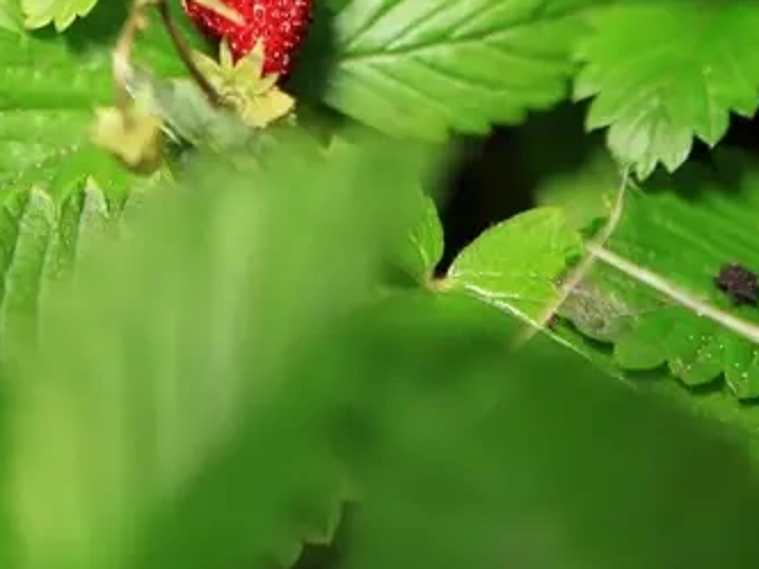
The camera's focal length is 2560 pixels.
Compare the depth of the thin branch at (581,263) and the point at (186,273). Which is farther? the thin branch at (581,263)
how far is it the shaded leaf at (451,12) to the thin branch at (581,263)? 2.6 centimetres
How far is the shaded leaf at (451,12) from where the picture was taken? 21.6 centimetres
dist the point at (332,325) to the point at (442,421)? 0.9 centimetres
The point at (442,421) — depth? 14.3 centimetres
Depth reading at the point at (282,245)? 15.2 centimetres
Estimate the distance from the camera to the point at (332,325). 14.8 centimetres
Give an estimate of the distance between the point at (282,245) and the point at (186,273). 0.6 centimetres
